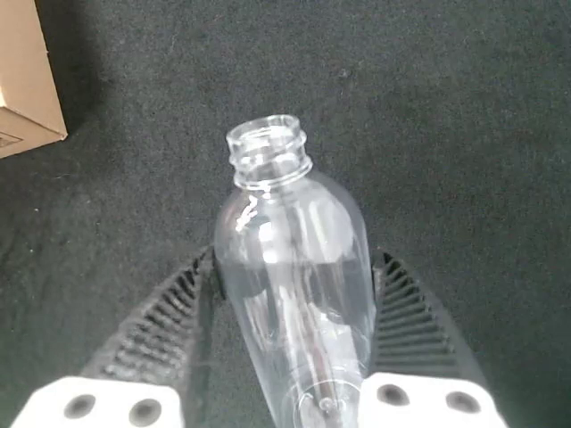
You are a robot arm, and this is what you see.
How much farther from the viewer is pixel (451, 168) than the uncapped bottle seen at (294, 224)?
Answer: Looks like 98 mm.
the camera and pixel (51, 120) less than 100 mm apart? Write 1 for yes and 0 for no.
Answer: 0
Estimate how far the uncapped bottle seen at (294, 224) lies from the black table seen at (464, 107) in the physical scene.
Answer: Roughly 150 mm.
What's the depth to pixel (162, 204)?
Answer: Around 220 mm.
Depth check: which is nearer the camera, pixel (425, 346) or the black table seen at (464, 107)?
Answer: Pixel (425, 346), by the look of it.
What's the distance from my viewpoint to pixel (398, 159)?
Answer: Its depth is about 218 mm.
Has pixel (102, 33) got more than 100 mm of space between it and the camera? Write 1 for yes and 0 for no.
Answer: 1
How far away from the viewer does pixel (31, 293) sit?
Answer: It's about 219 mm away.
